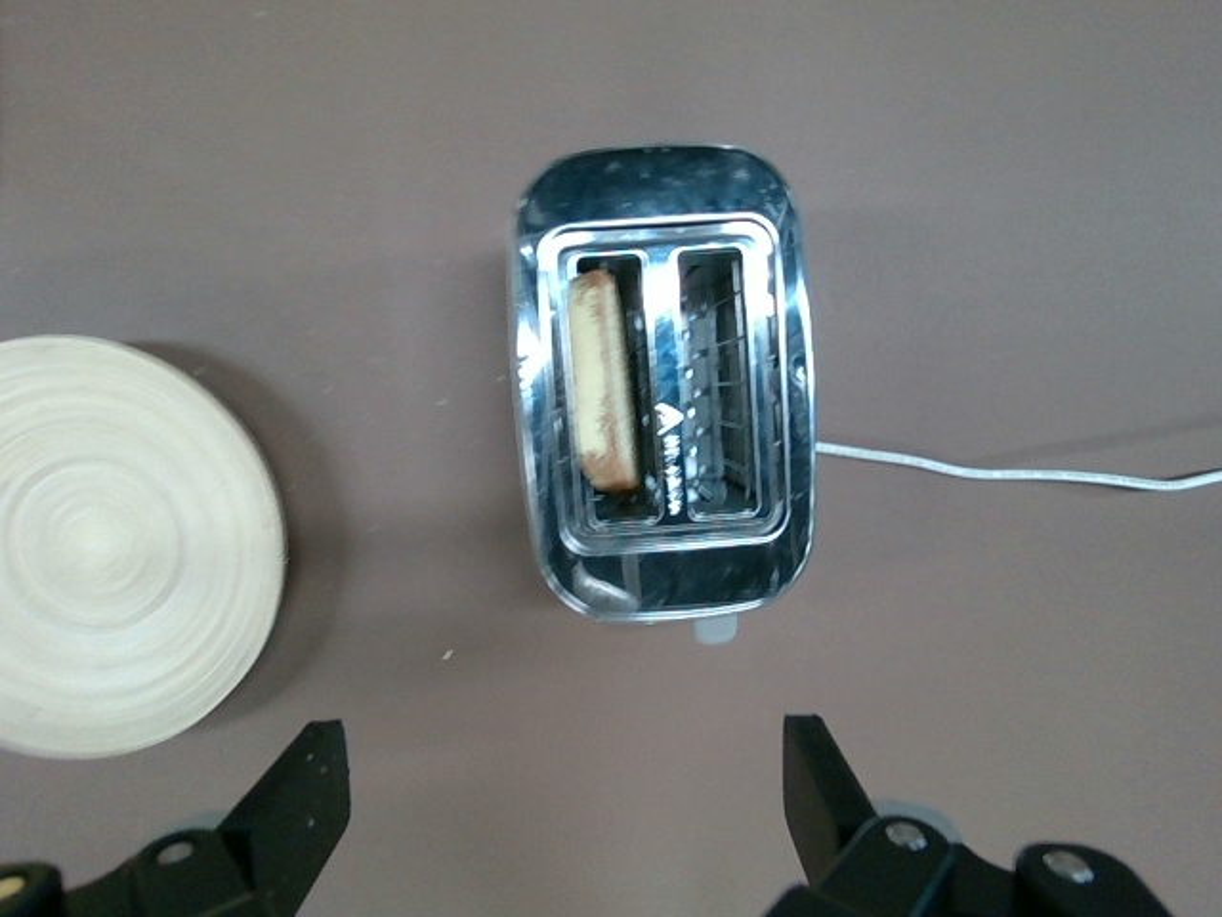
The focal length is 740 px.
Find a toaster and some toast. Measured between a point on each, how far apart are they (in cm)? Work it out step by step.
Toaster: at (659, 402), depth ≈ 38.0 cm
Toast: at (606, 383), depth ≈ 37.2 cm
Offset in the image plane ≈ 2.9 cm
Depth offset = 38.0 - 37.2 = 0.8 cm
Distance = sqrt(offset in the image plane^2 + depth offset^2) = sqrt(2.9^2 + 0.8^2) = 3.0 cm
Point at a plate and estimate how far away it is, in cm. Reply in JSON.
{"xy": [125, 545], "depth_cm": 55.1}
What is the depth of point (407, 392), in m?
0.556
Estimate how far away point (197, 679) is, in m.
0.542
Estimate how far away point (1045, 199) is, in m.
0.558
